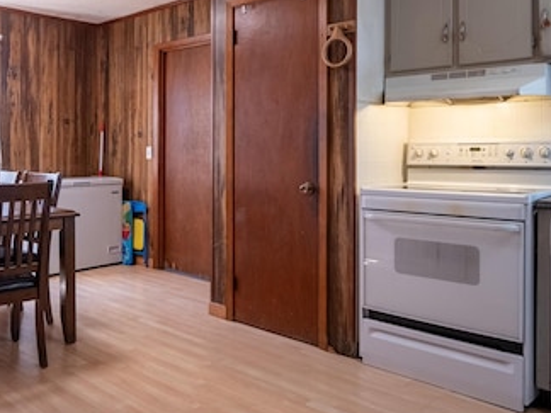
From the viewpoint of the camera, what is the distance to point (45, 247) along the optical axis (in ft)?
9.31

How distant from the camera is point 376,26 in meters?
3.25

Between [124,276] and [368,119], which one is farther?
[124,276]

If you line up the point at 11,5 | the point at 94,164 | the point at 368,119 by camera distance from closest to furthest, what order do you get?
the point at 368,119
the point at 11,5
the point at 94,164

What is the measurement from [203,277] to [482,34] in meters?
3.03

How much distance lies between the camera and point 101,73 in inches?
222

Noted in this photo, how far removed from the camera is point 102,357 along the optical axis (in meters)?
2.99

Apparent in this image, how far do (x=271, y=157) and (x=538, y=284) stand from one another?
1.53 metres

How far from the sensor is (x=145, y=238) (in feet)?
17.7

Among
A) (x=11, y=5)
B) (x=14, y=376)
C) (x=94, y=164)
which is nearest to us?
(x=14, y=376)

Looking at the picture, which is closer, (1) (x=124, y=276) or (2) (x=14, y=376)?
(2) (x=14, y=376)

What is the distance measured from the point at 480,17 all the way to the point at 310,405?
2094 millimetres

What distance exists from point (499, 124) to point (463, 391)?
1.40 meters

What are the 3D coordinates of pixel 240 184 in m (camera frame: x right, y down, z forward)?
(-0.24, -0.15, 3.68)

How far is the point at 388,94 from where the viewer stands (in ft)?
10.8

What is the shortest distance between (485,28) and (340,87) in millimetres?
754

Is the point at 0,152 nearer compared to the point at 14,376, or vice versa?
the point at 14,376

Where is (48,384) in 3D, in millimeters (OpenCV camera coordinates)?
(-1095, 861, 2606)

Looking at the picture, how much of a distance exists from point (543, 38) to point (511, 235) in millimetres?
979

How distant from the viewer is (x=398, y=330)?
3056 millimetres

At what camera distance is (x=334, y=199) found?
10.7 feet

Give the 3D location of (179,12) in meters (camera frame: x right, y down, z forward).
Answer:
(-0.89, -1.80, 4.98)

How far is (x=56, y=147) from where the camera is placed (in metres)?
5.41
